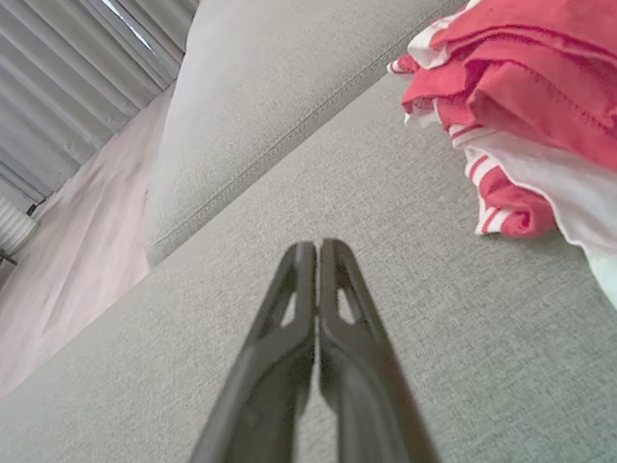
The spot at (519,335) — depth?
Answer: 17.6 centimeters
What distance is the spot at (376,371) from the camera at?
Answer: 7.4 centimeters
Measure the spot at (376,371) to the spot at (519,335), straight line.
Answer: 12.0 centimeters
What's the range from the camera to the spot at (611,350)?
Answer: 15.5 centimeters
